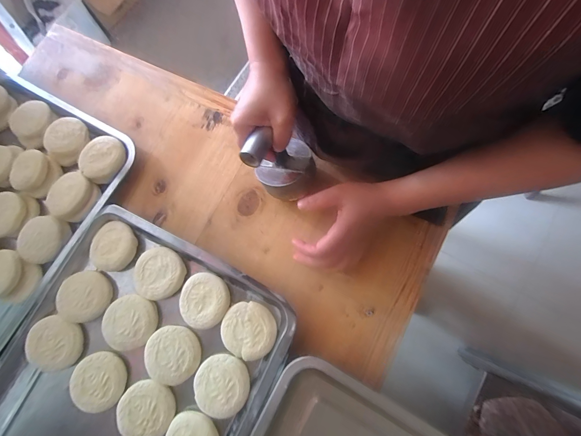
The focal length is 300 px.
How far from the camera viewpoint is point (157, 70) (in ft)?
1.74

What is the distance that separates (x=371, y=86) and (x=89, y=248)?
0.44m

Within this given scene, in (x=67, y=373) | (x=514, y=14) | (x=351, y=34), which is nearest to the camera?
(x=514, y=14)

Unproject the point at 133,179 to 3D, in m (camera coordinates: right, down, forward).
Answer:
(-0.254, -0.062, 0.480)

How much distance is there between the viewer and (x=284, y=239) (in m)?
0.44

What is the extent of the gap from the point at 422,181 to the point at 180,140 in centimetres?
37.6

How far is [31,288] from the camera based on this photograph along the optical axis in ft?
1.44

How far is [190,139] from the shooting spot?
1.612 ft

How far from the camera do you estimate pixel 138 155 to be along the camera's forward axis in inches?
19.21

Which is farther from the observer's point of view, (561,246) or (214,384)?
(561,246)

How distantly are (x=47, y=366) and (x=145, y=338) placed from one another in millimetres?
135

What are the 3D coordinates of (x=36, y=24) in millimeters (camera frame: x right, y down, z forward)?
(-1246, -945, 1454)

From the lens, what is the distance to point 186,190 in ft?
1.54

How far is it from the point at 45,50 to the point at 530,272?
5.416 feet

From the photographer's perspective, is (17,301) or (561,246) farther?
(561,246)

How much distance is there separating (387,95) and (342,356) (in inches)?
12.99

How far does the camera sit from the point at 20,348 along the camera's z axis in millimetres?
410

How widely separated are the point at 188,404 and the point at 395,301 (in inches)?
11.91

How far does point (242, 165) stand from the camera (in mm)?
469

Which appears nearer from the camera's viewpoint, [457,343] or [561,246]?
[457,343]

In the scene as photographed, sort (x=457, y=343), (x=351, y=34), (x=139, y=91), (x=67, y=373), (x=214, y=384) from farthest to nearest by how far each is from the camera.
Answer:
(x=457, y=343), (x=139, y=91), (x=67, y=373), (x=214, y=384), (x=351, y=34)

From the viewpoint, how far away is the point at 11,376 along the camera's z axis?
408mm

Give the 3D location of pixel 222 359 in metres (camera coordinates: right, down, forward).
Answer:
(-0.087, 0.181, 0.380)
